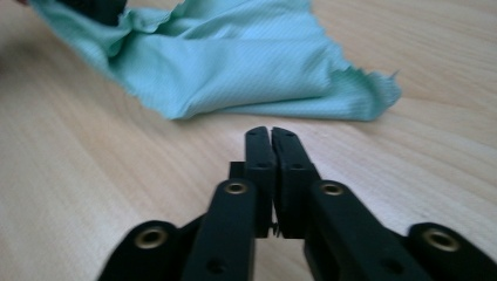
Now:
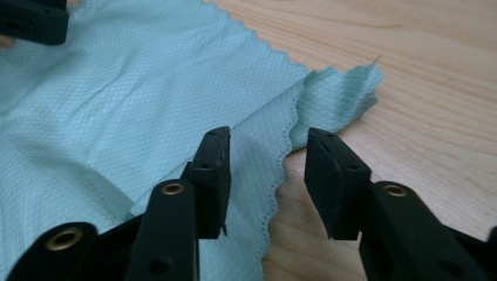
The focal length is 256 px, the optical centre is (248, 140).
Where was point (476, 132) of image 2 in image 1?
[485, 59]
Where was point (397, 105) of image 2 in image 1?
[428, 42]
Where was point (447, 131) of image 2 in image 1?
[463, 57]
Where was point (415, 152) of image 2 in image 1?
[440, 67]
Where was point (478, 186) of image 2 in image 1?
[484, 87]
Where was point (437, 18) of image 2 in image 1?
out of view
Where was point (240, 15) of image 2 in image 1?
out of view
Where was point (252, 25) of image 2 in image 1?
out of view
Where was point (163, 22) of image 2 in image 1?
out of view
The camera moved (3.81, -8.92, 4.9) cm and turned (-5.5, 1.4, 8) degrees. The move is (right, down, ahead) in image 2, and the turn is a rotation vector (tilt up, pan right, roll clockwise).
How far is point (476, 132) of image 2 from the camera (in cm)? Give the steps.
Same point in image 1: (485, 59)
Lens distortion: small
With the camera's turn undone = (485, 59) rotated by (5.5, -1.4, -8) degrees = (468, 0)
Shift in y = 0 - 132 = -132 px
Pixels from centre = 0 - 140 = -140 px
Depth = (focal length * move down - pixels from centre * move ahead) / shift = (256 * (-8.92) - (-140) * 4.9) / (-132) = (-2283.52 - (-686)) / (-132) = -1597.52 / (-132) = 12.1 cm
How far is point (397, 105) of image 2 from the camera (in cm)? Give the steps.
Same point in image 1: (428, 42)
Lens distortion: small
With the camera's turn undone = (428, 42) rotated by (5.5, -1.4, -8) degrees = (410, -10)
Shift in y = -10 - 105 = -115 px
Pixels from centre = -10 - 140 = -150 px
Depth = (focal length * move down - pixels from centre * move ahead) / shift = (256 * (-8.92) - (-150) * 4.9) / (-115) = (-2283.52 - (-735)) / (-115) = -1548.52 / (-115) = 13.5 cm
